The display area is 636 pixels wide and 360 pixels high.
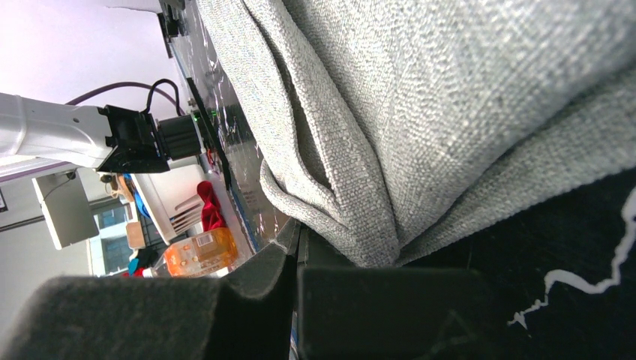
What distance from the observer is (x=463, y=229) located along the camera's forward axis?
3.07 inches

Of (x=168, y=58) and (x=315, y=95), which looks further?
(x=168, y=58)

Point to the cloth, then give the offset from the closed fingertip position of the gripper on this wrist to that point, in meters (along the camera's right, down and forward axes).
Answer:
(419,112), offset (0.028, -0.032, -0.084)

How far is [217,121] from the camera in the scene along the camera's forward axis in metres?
0.376

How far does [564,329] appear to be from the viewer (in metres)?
0.062

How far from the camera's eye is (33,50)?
0.557 m

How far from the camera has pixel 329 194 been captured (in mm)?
105

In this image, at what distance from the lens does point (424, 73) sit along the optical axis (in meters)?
0.063

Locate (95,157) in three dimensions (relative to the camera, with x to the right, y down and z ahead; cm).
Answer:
(-27.9, -3.2, 40.3)

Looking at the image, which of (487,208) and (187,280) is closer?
(187,280)

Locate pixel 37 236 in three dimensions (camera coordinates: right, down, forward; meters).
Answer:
(-2.293, 0.434, 2.618)

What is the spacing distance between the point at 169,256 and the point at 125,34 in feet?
1.491

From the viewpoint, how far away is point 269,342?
0.062 m

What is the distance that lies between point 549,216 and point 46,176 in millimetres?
1160

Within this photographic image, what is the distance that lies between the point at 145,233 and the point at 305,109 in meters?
2.662

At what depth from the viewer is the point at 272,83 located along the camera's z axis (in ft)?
0.420

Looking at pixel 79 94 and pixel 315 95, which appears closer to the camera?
pixel 315 95
